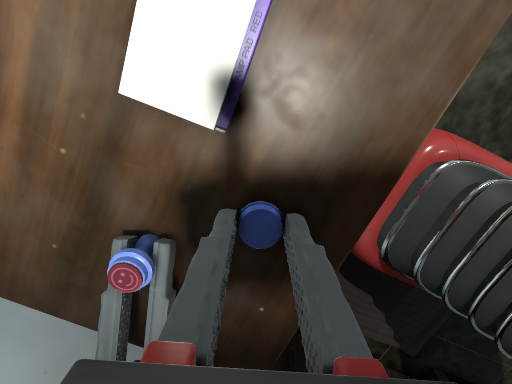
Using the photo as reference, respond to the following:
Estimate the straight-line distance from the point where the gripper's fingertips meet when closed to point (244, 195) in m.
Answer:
0.03

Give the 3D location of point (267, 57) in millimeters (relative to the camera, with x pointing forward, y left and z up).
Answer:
(161, -7, 80)

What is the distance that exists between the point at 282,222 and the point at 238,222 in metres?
0.03

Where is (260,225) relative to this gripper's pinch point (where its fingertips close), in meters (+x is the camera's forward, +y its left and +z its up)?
(-0.007, 0.000, 0.000)

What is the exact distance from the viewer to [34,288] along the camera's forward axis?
220mm

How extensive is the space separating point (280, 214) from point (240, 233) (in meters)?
0.03

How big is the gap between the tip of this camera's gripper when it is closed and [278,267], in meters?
0.06

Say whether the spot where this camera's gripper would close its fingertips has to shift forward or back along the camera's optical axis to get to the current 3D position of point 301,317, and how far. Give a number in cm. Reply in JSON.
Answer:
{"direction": "back", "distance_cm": 6.8}

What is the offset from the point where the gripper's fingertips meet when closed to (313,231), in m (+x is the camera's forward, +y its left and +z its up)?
(0.030, -0.039, -0.009)

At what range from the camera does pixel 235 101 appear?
6.38 inches

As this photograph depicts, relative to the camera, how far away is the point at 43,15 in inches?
6.15

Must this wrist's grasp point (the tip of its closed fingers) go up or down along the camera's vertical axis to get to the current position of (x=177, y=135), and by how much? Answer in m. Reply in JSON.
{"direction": "up", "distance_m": 0.057}

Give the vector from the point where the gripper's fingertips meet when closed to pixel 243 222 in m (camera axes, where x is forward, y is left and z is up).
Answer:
(-0.008, 0.010, 0.002)

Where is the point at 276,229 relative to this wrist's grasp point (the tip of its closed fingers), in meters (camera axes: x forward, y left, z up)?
(-0.006, -0.009, -0.003)

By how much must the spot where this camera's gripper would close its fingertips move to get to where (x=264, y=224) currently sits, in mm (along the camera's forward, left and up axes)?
(-7, -2, 0)

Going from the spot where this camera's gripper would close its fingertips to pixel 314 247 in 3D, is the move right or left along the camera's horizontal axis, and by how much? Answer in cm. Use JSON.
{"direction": "right", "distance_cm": 2.5}

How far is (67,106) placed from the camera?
17.2cm

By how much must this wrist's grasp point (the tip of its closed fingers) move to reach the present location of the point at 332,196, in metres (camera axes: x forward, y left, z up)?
(0.021, -0.051, 0.017)

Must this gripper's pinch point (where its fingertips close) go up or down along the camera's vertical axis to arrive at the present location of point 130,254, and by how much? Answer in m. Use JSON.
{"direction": "down", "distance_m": 0.019}

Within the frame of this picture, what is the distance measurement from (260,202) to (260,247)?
2.8 centimetres
